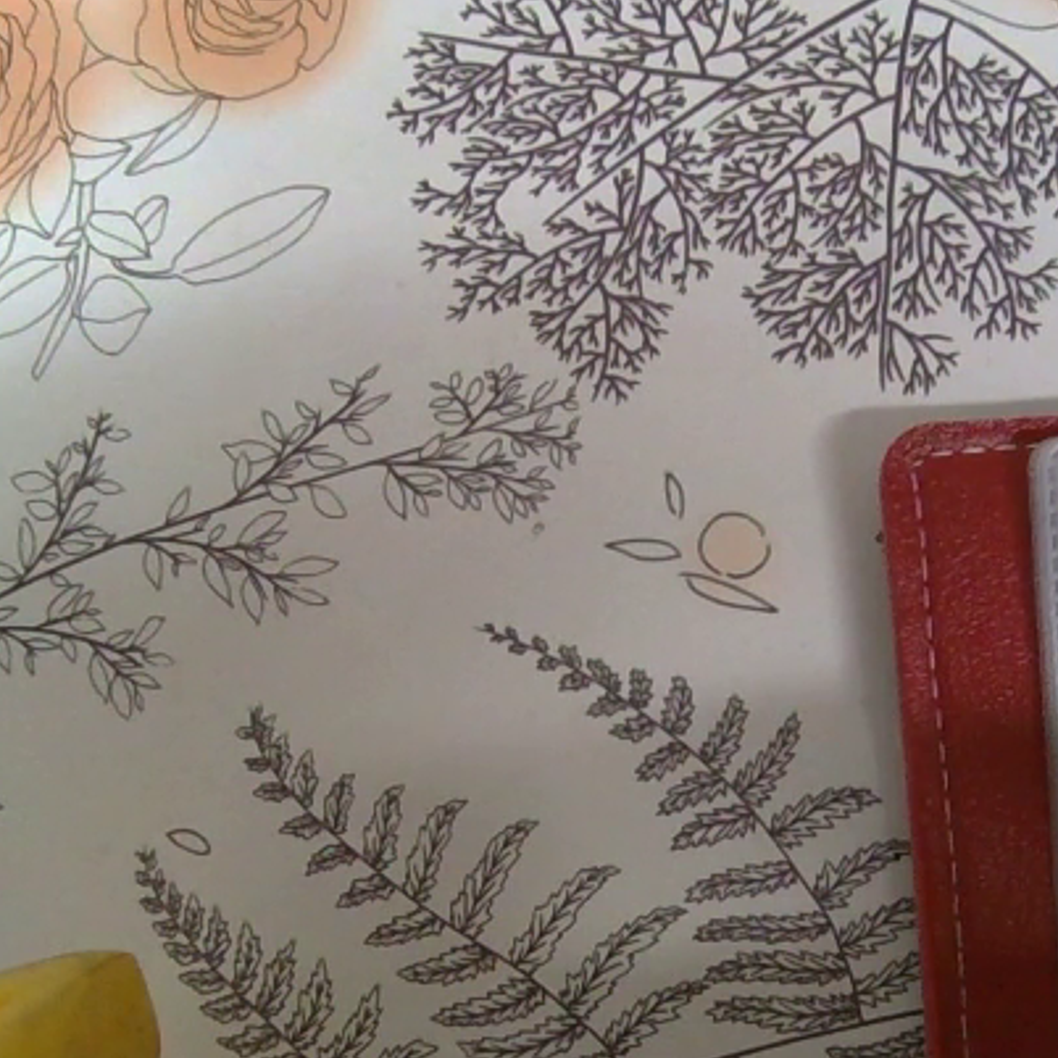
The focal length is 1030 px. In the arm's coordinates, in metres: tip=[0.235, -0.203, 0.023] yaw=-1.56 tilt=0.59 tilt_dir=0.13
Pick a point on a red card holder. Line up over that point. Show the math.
Red card holder: at (954, 482)
Spot straight below the gripper: (666, 966)
Gap right in the image ~ 0.030 m
Gap up in the image ~ 0.047 m
Image right, in the arm's axes = (cos(yaw), sin(yaw)) = (cos(-1.56), sin(-1.56)) = (0.011, -1.000)
Image up, in the arm's axes = (-sin(yaw), cos(yaw)) = (1.000, 0.011)
Move = gap right * image right + gap up * image up = 0.030 * (0.011, -1.000) + 0.047 * (1.000, 0.011) = (0.047, -0.029) m
Goal = tip + move = (0.235, -0.203) + (0.047, -0.029) = (0.282, -0.232) m
Distance to move = sqrt(0.047**2 + (-0.029)**2) = 0.055 m
Lined up before moving (within 0.02 m)? 0.055 >= 0.02, so no
